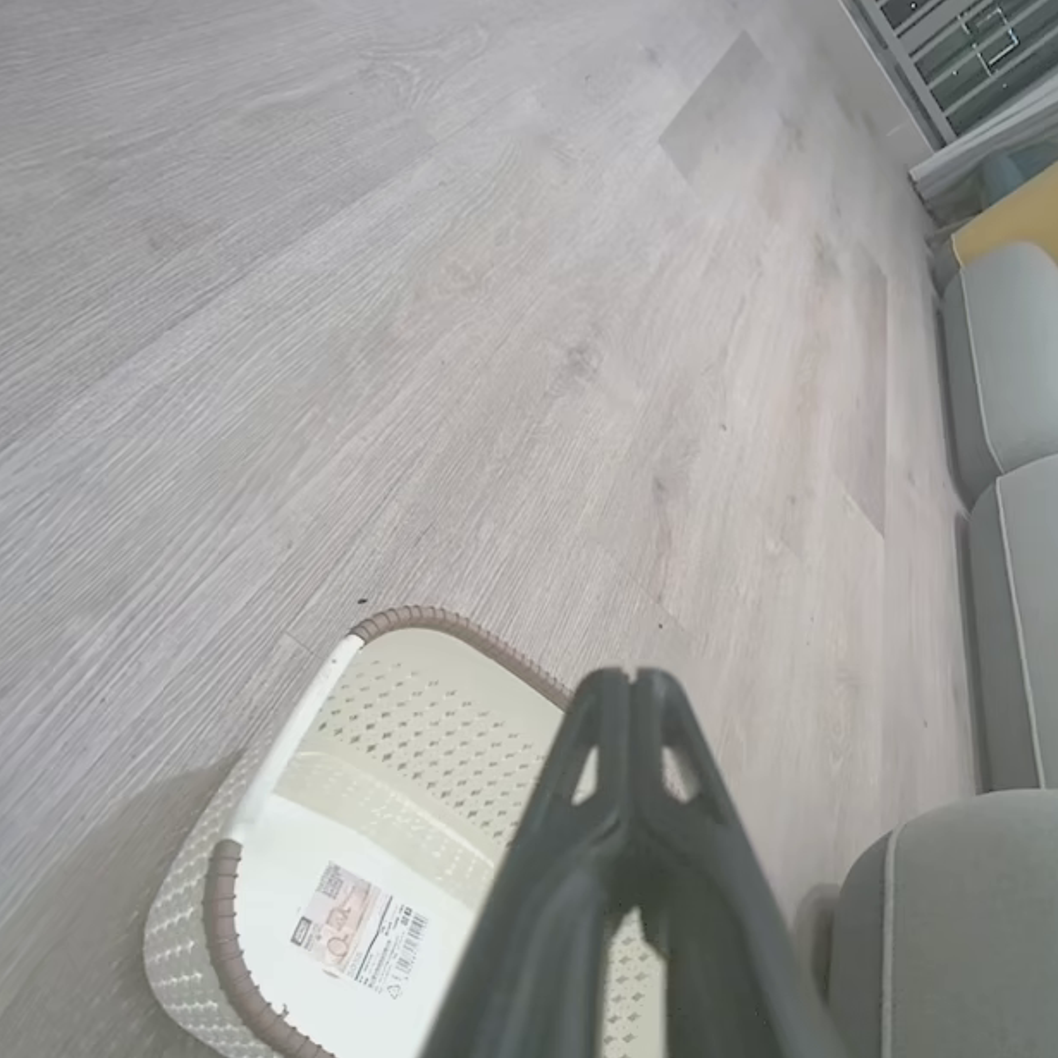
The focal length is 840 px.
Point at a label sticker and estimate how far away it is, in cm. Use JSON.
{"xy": [356, 929], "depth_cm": 50.9}
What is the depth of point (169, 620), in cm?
51.1
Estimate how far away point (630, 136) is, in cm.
138.4
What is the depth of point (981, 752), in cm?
143.8
